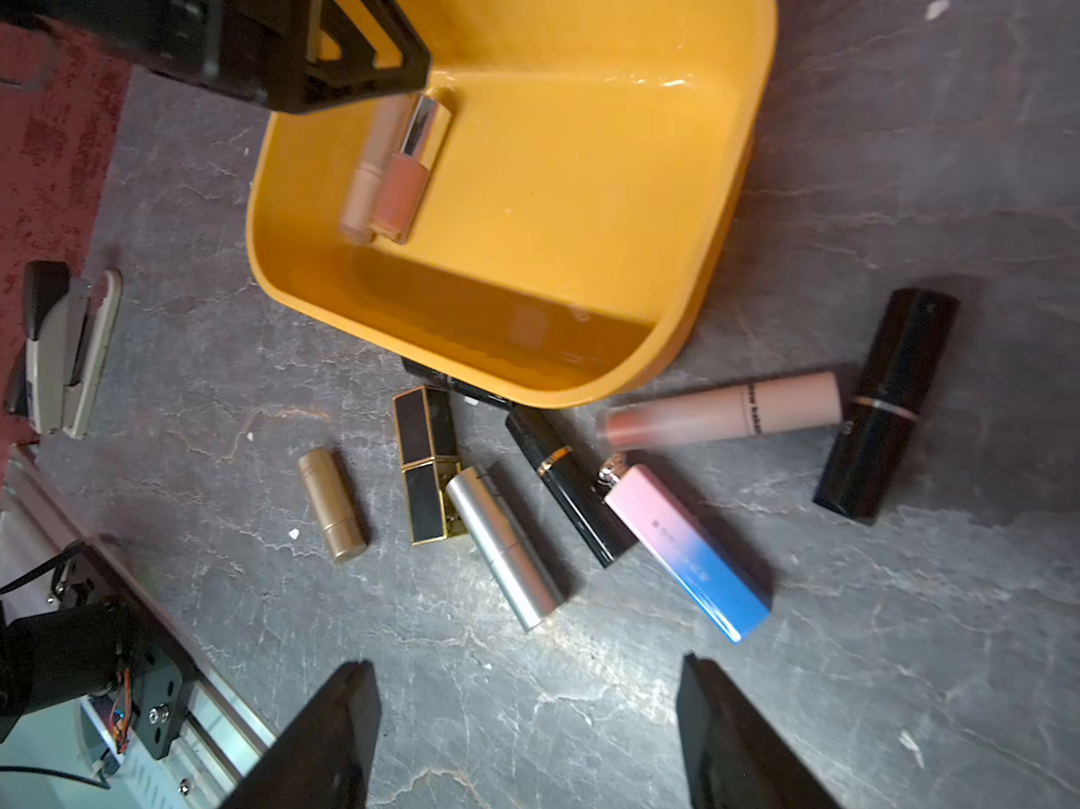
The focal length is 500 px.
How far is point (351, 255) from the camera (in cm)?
31.4
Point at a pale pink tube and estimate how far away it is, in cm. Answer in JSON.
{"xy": [777, 405], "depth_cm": 18.8}
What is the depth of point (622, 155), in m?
0.24
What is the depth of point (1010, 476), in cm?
16.8
